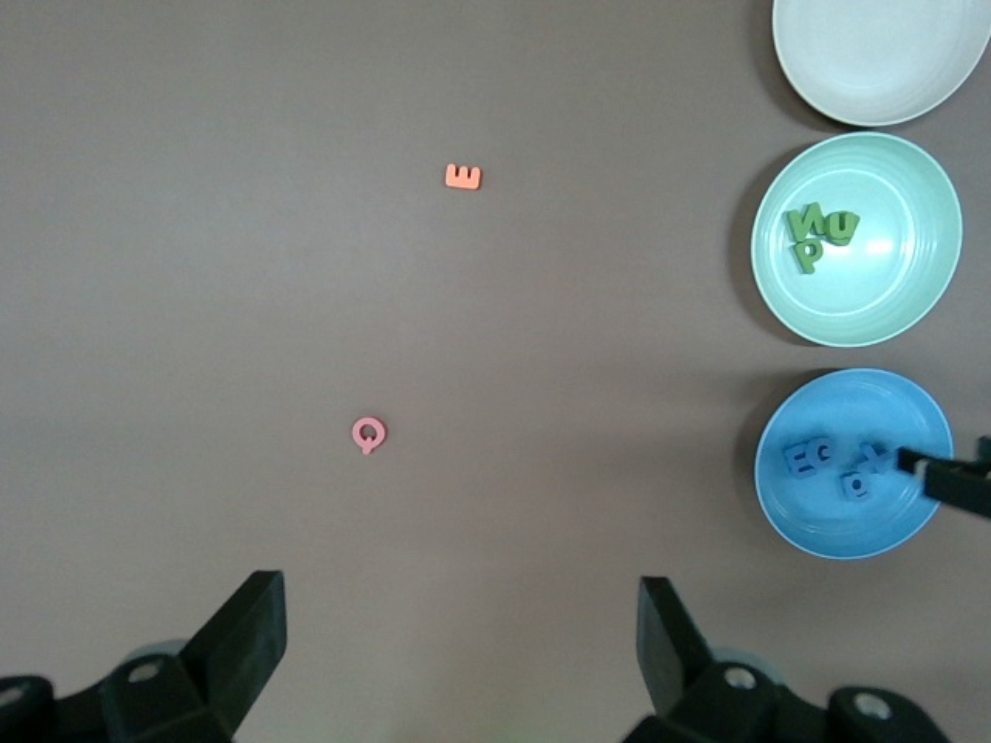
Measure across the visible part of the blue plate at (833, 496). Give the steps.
Actual span: about 19.6 cm
Edge pixels: (826, 556), (876, 371)
Span in the image = sqrt((876 - 826)^2 + (556 - 371)^2) = 192 px
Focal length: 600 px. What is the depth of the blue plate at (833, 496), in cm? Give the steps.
Distance = focal length * actual span / span in the image = 600 * 19.6 / 192 = 61.2 cm
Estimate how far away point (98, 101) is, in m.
0.569
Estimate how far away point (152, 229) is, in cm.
58.7
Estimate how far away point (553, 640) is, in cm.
65.2
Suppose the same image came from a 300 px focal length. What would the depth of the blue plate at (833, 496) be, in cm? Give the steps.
Distance = focal length * actual span / span in the image = 300 * 19.6 / 192 = 30.6 cm
